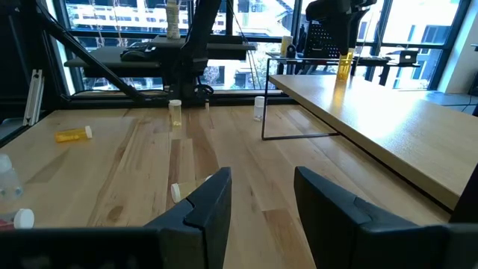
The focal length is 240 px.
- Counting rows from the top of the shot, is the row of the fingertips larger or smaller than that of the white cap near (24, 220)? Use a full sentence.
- The row number is smaller for the fingertips.
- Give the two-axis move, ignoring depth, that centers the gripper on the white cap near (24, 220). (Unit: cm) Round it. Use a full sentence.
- The planar move that aligns the end effector with the white cap near (24, 220) is 27 centimetres left and 14 centimetres down.
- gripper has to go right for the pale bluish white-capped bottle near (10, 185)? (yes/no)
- No
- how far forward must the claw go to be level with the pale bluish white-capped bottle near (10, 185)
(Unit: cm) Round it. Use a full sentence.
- The forward offset of the pale bluish white-capped bottle near (10, 185) from the gripper's fingertips along the gripper's axis is 19 centimetres.
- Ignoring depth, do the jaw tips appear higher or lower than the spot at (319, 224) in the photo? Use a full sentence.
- The jaw tips are higher in the photo.
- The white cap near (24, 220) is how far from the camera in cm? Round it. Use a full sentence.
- Seen from the camera, the white cap near (24, 220) lies at a depth of 28 centimetres.
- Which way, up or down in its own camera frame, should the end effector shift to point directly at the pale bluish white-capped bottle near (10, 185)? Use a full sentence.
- The gripper, to aim squarely at the pale bluish white-capped bottle near (10, 185), must move in the image down.
